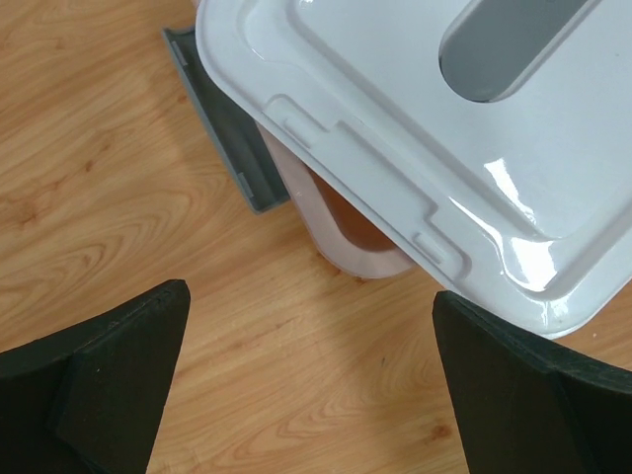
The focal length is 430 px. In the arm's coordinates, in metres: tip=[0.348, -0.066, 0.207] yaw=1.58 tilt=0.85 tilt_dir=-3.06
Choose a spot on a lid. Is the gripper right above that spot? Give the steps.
Lid: at (505, 122)
Going straight down, the gripper lands at: (330, 259)
Error right in the image ≈ 0.076 m
Error up in the image ≈ 0.067 m
Image right, in the arm's axes = (cos(yaw), sin(yaw)) = (cos(1.58), sin(1.58)) = (-0.009, 1.000)
Image up, in the arm's axes = (-sin(yaw), cos(yaw)) = (-1.000, -0.009)
Move = error right · image right + error up · image up = 0.076 · (-0.009, 1.000) + 0.067 · (-1.000, -0.009) = (-0.068, 0.075) m
Goal = tip + move = (0.348, -0.066) + (-0.068, 0.075) = (0.280, 0.009) m
Distance to move = √((-0.068)² + 0.075²) = 0.101 m
Lined up (within 0.02 m)? 0.101 ≥ 0.02, so no
